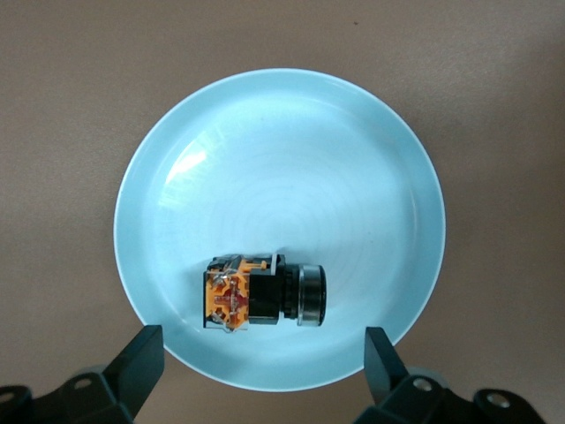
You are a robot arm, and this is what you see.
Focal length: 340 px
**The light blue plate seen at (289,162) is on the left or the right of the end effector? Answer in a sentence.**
The lateral correction needed for the light blue plate seen at (289,162) is to the right.

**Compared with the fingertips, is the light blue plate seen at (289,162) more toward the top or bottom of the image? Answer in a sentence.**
The light blue plate seen at (289,162) is nearer the top of the image than the fingertips.

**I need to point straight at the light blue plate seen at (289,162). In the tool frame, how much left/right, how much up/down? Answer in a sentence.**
To center the light blue plate seen at (289,162) on the tool axis, the gripper moves 0.5 inches to the right and 3.5 inches up.

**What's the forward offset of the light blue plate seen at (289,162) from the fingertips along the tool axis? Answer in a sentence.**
The forward distance from the fingertips along the tool axis to the light blue plate seen at (289,162) is 1.7 inches.

